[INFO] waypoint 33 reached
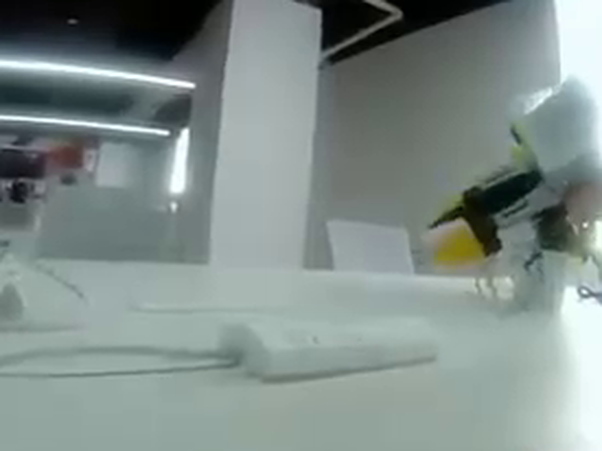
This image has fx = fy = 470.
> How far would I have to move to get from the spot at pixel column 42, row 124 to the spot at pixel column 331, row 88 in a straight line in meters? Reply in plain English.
roughly 2.67 m
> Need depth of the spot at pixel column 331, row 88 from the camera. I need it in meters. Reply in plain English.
I'd say 3.66 m.
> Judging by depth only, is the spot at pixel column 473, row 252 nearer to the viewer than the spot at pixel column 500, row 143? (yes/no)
Yes
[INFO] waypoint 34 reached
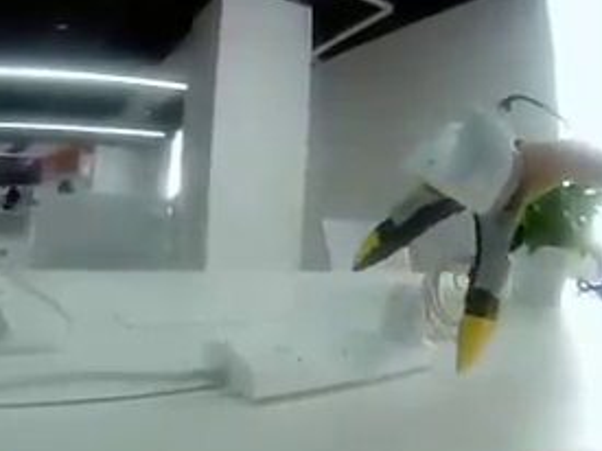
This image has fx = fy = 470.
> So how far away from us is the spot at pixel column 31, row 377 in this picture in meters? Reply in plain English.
0.31 m, roughly.
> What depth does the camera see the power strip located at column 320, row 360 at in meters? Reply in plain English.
I'd say 0.37 m.
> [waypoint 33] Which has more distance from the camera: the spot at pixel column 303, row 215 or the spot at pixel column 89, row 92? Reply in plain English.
I'd go with the spot at pixel column 89, row 92.
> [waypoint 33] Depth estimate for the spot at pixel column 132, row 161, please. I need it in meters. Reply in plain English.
That's 4.17 m.
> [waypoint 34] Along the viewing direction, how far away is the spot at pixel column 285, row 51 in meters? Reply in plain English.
Roughly 3.10 m from the viewpoint.
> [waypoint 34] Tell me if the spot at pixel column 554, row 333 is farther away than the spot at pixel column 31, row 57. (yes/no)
No
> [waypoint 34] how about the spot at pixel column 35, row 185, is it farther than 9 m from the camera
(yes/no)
No
